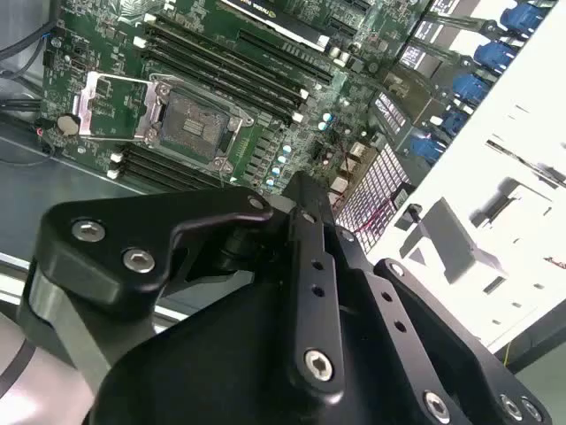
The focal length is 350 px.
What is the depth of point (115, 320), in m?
0.070
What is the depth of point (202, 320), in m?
0.073
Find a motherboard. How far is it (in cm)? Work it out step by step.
Pixel: (172, 95)
Endpoints: (43, 101), (370, 101)
Size in pixels = 370 - 43 = 327 px
True size: about 31.4 cm
Distance from the camera = focal length * true size / size in pixels = 350 * 31.4 / 327 = 33.6 cm
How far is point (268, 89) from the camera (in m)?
0.323
